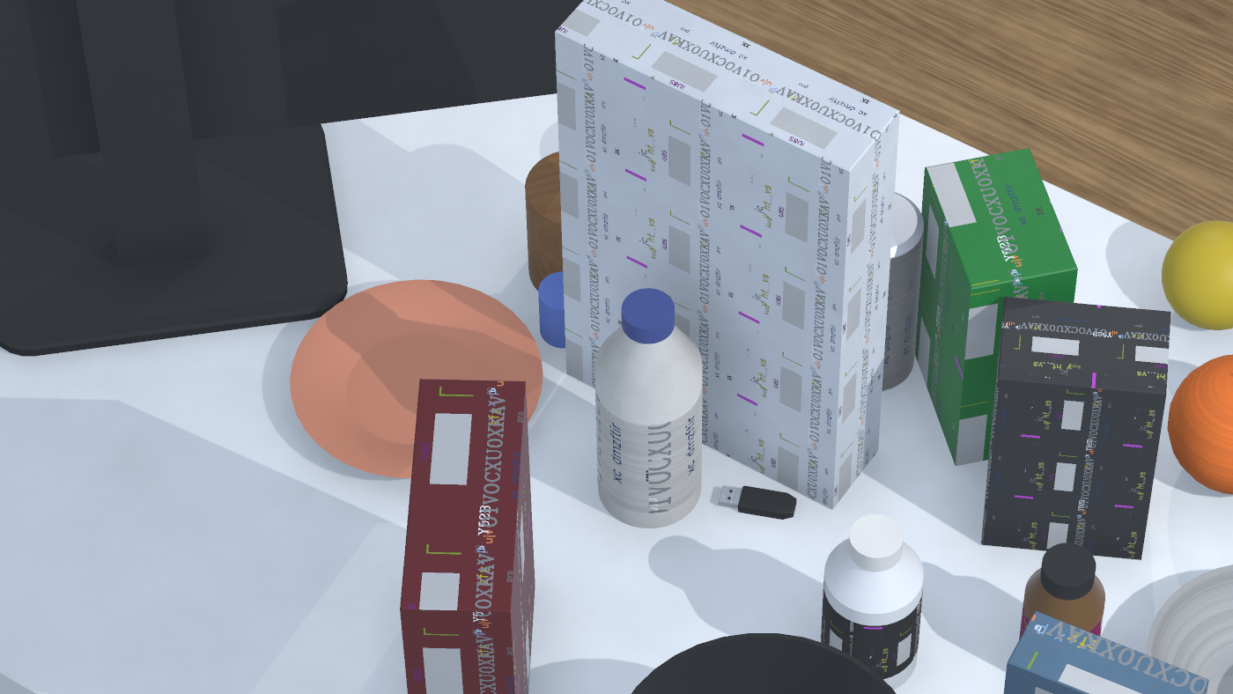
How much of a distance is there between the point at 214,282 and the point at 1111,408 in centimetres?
57.8

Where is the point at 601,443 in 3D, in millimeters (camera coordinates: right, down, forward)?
(-8, 56, 2379)

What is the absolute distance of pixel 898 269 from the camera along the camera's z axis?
7.829ft

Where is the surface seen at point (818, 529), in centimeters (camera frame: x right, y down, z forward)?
(11.9, 10.8, 241.5)

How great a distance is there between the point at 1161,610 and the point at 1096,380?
14.7 cm

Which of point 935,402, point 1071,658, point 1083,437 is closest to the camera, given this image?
point 1071,658

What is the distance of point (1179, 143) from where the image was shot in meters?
3.521

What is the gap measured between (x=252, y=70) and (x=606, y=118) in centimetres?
27.7

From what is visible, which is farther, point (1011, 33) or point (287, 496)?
point (1011, 33)

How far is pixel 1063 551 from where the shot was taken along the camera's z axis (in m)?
2.286

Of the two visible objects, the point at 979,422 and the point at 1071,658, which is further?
the point at 979,422

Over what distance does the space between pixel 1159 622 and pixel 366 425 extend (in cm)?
48.9

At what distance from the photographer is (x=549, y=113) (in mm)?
2622

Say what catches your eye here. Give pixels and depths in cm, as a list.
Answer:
- box (970, 277): 231.7 cm

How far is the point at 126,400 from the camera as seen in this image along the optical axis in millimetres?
2481

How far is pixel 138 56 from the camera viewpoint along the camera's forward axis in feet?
7.843

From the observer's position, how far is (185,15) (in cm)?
240.8

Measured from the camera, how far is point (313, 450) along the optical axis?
8.056 feet
